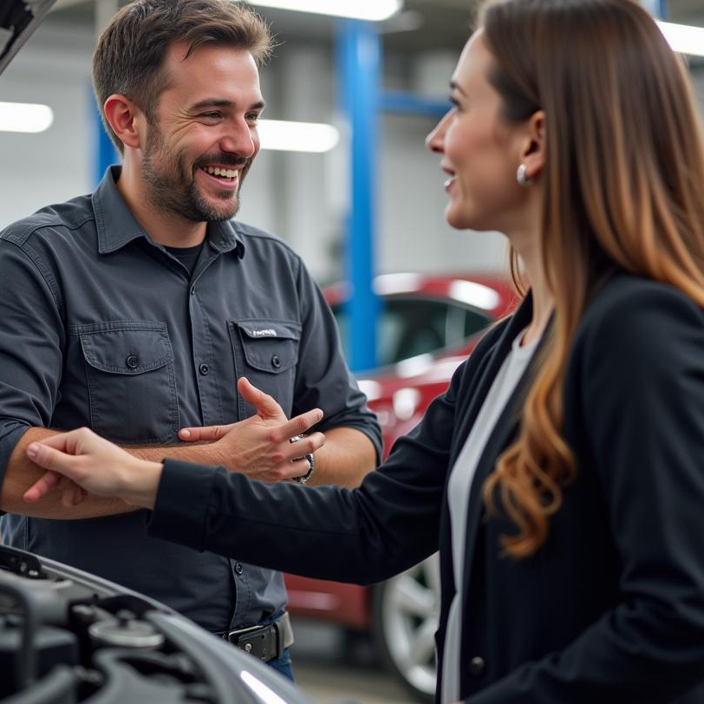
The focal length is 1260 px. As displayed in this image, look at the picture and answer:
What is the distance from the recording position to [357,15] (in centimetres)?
784

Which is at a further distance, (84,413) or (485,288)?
(485,288)

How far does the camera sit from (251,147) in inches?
90.5

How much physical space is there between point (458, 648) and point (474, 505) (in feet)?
0.60

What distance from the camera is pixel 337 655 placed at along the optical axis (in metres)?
5.55

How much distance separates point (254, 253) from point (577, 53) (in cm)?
110

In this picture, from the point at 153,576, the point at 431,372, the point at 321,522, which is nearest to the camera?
the point at 321,522

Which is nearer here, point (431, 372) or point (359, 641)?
point (431, 372)

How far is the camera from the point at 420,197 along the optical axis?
18.0 meters

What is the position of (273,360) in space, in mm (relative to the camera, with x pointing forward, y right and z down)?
(2312, -144, 15)

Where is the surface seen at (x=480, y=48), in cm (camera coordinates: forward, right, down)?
(154, 16, -37)

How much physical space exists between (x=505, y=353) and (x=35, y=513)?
82 centimetres

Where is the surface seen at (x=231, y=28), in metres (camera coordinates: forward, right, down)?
(2.25, -0.22, -0.58)

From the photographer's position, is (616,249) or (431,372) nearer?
(616,249)

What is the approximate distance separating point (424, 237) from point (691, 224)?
16.8m

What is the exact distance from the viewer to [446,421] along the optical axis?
5.89ft

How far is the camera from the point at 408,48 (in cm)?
1756

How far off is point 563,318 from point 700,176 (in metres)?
0.23

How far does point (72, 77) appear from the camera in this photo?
1518 cm

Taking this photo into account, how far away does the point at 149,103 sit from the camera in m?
2.28

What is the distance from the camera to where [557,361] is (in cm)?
141

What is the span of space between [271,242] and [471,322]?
260 cm

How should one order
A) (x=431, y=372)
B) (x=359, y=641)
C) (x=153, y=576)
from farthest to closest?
(x=359, y=641)
(x=431, y=372)
(x=153, y=576)
